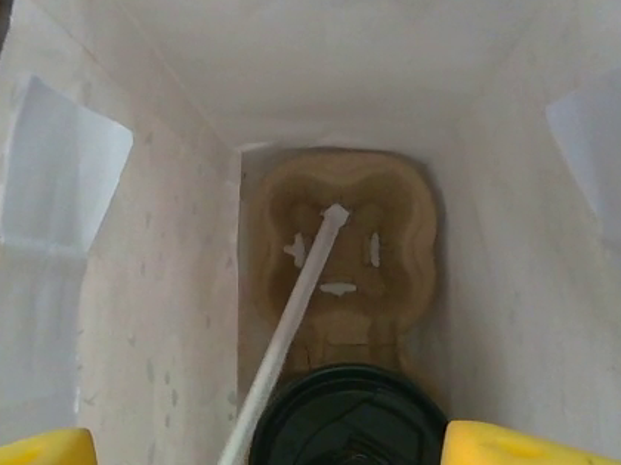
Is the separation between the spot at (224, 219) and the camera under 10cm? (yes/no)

no

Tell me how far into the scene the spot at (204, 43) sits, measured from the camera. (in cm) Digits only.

17.6

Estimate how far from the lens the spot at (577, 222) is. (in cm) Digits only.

16.0

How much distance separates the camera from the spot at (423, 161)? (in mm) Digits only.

324

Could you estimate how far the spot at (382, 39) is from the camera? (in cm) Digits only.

17.4

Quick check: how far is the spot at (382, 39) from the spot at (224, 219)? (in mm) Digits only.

147

